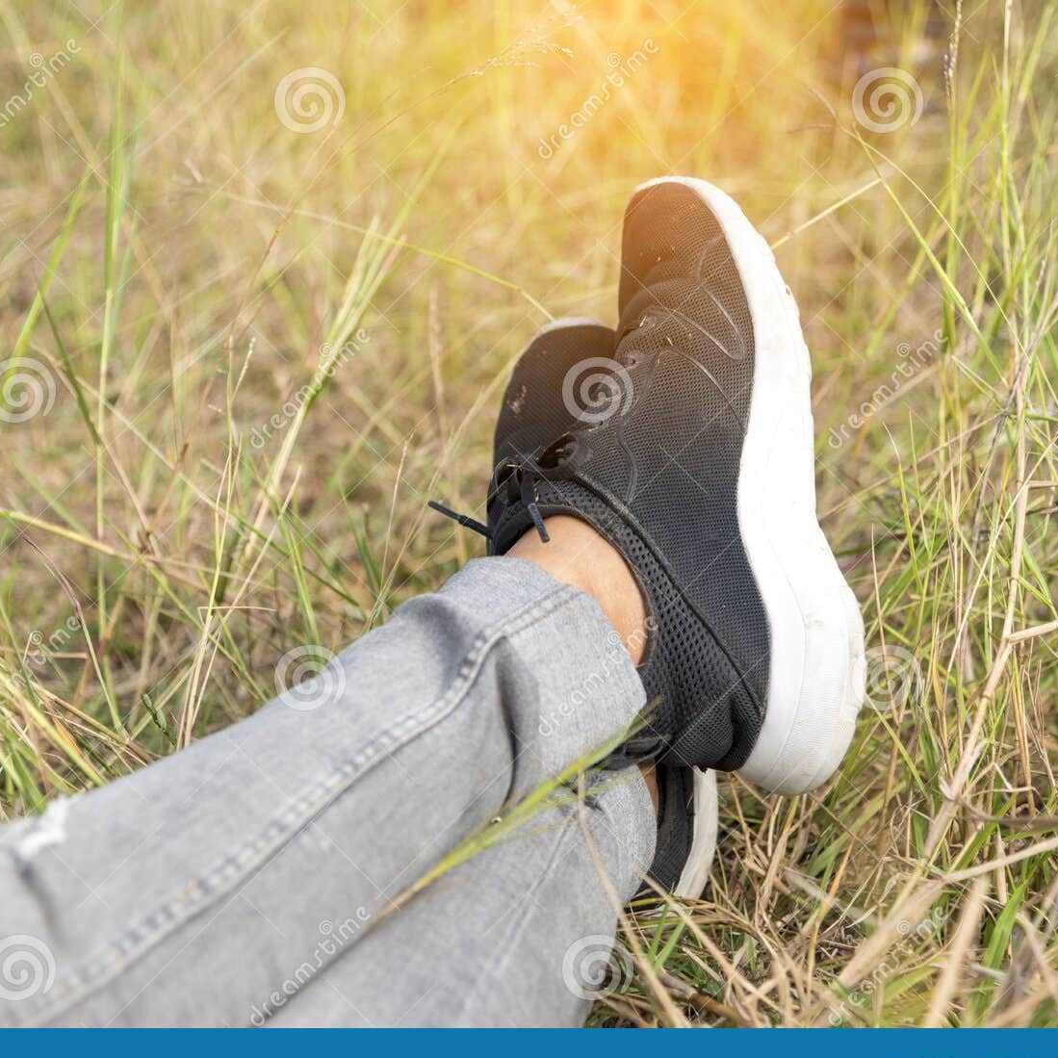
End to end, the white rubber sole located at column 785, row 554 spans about 260 millimeters.
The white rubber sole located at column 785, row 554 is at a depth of 626 millimeters.
